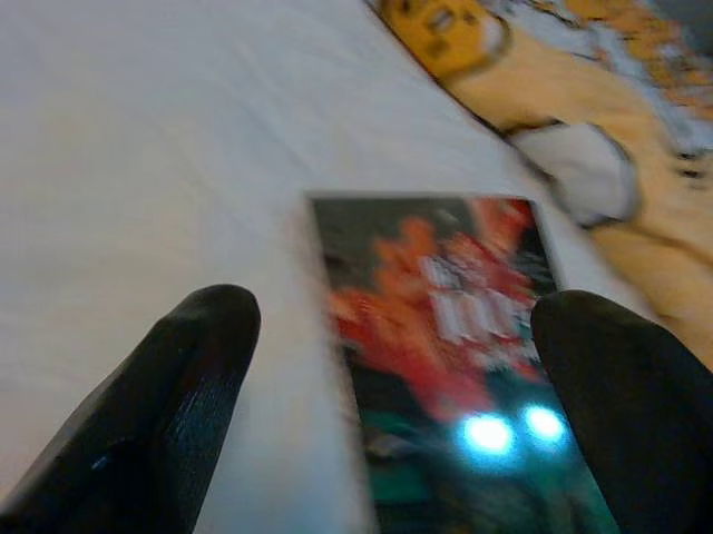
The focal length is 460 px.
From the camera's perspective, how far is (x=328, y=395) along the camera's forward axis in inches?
7.18

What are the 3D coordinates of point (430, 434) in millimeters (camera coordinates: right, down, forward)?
(29, 67, 184)

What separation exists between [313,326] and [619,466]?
0.136 m

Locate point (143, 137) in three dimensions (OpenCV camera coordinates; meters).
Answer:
(-0.100, -0.061, 0.211)

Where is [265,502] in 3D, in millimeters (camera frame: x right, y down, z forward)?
(-32, 81, 158)

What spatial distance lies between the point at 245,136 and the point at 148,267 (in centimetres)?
9.2

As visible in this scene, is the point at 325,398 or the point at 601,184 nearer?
the point at 325,398

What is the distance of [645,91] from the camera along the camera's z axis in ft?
1.657

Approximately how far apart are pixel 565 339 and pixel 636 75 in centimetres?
56.6

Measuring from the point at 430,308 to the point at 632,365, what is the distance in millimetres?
137

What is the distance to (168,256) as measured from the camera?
0.608 feet

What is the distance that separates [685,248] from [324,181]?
9.17 inches

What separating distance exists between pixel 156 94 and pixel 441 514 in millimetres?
231

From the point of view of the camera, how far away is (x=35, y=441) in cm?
13.9

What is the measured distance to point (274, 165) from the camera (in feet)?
0.768

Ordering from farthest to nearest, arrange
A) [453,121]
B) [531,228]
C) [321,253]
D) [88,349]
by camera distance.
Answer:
[453,121] → [531,228] → [321,253] → [88,349]

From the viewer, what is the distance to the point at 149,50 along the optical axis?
0.792ft

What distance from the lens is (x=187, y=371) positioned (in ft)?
0.217

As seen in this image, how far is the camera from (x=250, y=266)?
197 millimetres

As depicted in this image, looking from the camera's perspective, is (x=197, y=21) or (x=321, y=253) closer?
(x=321, y=253)

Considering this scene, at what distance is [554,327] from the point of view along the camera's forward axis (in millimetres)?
95

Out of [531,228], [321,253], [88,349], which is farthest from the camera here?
[531,228]
